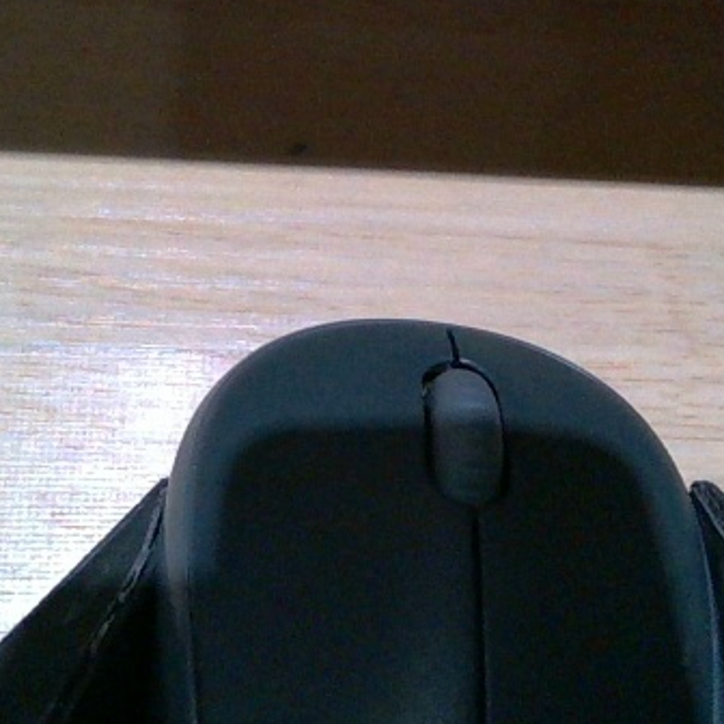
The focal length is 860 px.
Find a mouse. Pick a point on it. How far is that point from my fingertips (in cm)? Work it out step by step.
Where the fingertips would meet: at (425, 521), depth ≈ 10.0 cm
Mouse: at (436, 621), depth ≈ 7.9 cm
Forward = object depth − fingertip depth = 7.9 − 10.0 = -2.1 cm
Right of the fingertips ≈ -0.1 cm
Down from the fingertips ≈ 0.4 cm
Total distance = √(forward² + right² + down²) = √((-2.1)² + (-0.1)² + 0.4²) = 2.1 cm
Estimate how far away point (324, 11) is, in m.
0.14
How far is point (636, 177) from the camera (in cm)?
13.2
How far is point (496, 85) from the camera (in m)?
0.14
